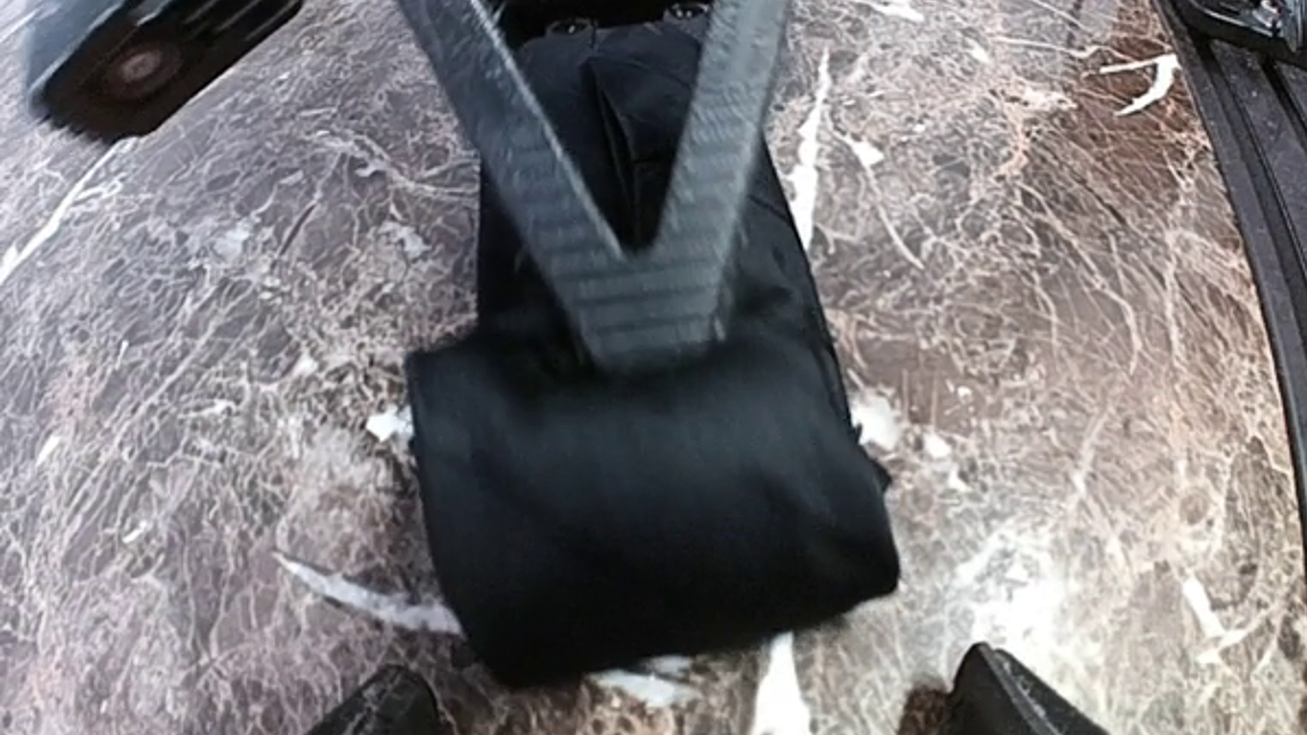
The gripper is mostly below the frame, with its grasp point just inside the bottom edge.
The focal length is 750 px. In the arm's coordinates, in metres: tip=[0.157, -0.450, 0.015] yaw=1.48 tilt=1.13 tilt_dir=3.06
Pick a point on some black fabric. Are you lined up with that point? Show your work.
Black fabric: at (686, 511)
Going straight down, the gripper lands at: (698, 712)
Offset right in the picture ~ -0.001 m
Offset up in the picture ~ 0.020 m
Picture right, in the arm's axes = (cos(yaw), sin(yaw)) = (cos(1.48), sin(1.48)) = (0.091, 0.996)
Picture up, in the arm's axes = (-sin(yaw), cos(yaw)) = (-0.996, 0.091)
Move = offset right * picture right + offset up * picture up = -0.001 * (0.091, 0.996) + 0.020 * (-0.996, 0.091) = (-0.020, 0.001) m
Target = tip + move = (0.157, -0.450) + (-0.020, 0.001) = (0.137, -0.449) m
Distance to move = sqrt((-0.020)**2 + 0.001**2) = 0.02002 m
Lined up (within 0.02 m)? 0.02002 >= 0.02, so no
